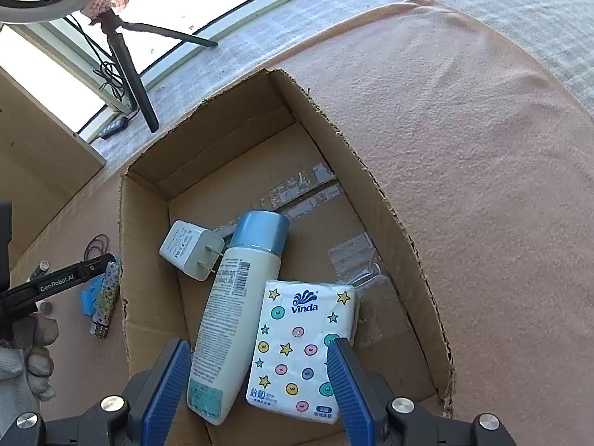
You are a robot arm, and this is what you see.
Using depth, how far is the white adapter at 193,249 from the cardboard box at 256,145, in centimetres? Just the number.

12

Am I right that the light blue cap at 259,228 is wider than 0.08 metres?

no

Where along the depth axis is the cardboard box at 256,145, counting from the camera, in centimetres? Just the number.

27

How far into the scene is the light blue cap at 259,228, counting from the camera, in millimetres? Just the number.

200

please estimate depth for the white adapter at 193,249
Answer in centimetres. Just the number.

21

